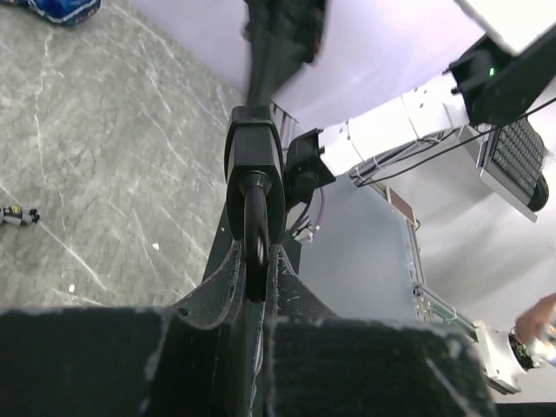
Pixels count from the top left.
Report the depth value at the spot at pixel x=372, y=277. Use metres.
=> 0.731 metres
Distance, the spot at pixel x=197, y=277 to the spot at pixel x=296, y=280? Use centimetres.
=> 36.6 centimetres
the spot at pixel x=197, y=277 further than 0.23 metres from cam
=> yes
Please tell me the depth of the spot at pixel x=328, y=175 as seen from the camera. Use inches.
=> 20.4 inches
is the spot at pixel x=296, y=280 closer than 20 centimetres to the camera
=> yes
